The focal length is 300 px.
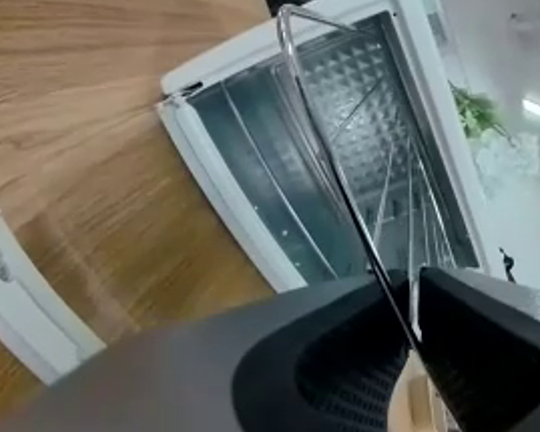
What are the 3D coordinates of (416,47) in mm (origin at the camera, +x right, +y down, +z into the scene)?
(107, -130, 193)

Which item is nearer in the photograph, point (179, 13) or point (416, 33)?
point (416, 33)

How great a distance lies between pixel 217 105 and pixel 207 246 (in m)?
0.15

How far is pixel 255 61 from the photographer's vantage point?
25.4 cm

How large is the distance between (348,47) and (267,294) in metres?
0.37

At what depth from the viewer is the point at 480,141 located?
23.7 centimetres

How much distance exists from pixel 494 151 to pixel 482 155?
0.01m

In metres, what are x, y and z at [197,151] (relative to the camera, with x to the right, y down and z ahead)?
(-0.071, -0.059, 0.312)

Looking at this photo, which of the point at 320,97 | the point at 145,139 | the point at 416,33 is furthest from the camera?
the point at 320,97

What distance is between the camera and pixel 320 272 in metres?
0.44

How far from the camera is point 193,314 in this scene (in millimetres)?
293

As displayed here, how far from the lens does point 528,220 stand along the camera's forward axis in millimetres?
3426

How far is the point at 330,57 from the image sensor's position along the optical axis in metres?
0.43

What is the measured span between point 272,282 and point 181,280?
0.11m

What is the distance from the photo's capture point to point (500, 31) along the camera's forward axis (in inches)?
143.76

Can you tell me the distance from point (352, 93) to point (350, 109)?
0.03 metres

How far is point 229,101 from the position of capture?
0.35 meters

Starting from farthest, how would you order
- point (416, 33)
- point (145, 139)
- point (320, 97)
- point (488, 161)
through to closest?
point (320, 97) > point (145, 139) > point (488, 161) > point (416, 33)

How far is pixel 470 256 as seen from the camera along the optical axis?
0.32 meters

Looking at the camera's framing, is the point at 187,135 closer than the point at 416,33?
No

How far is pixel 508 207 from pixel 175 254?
16.796 feet

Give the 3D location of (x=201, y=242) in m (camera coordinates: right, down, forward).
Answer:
(-0.066, 0.026, 0.328)

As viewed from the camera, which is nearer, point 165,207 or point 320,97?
point 165,207
